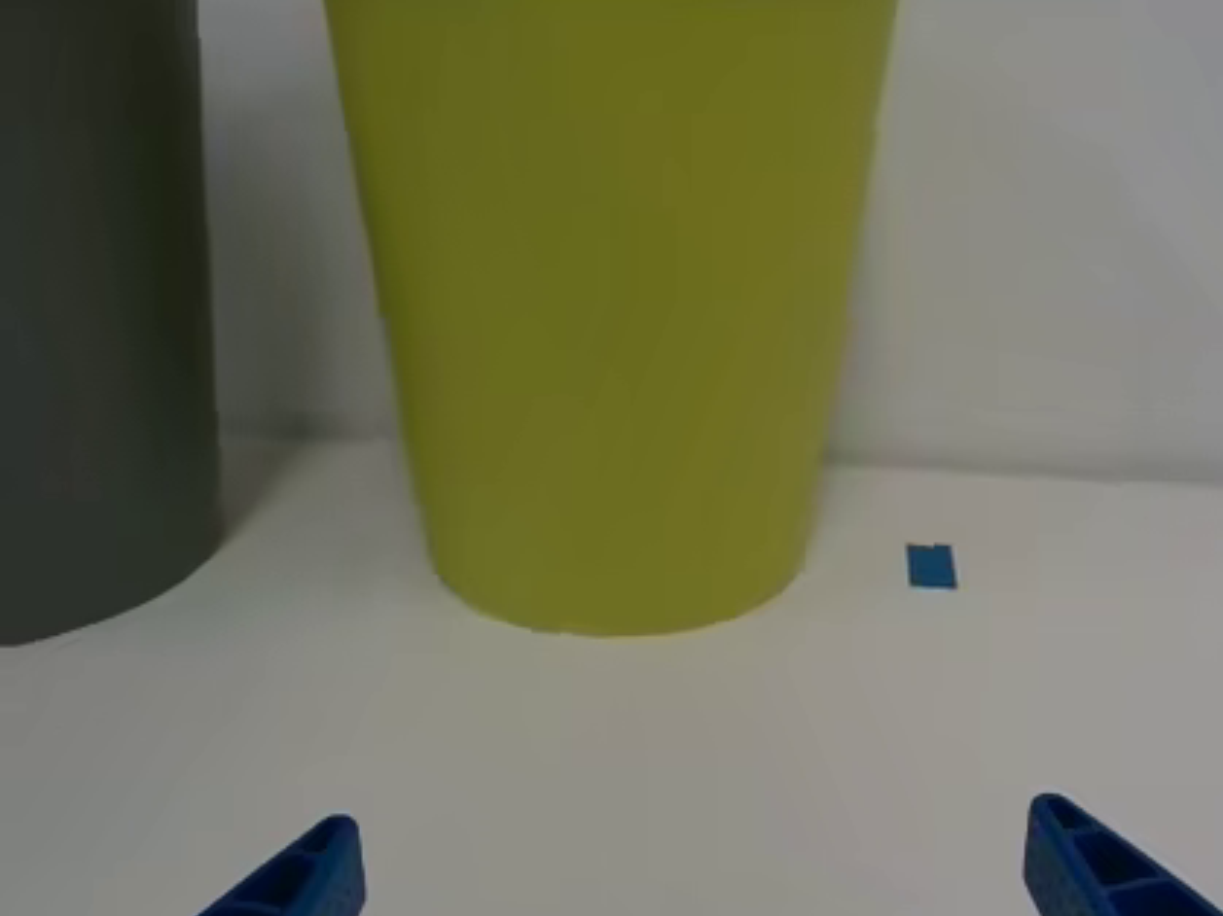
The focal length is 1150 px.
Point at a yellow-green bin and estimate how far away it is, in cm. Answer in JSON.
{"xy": [611, 255], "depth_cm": 34.8}
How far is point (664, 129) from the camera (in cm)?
32.9
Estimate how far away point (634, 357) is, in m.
0.365
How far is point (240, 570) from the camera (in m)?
0.455
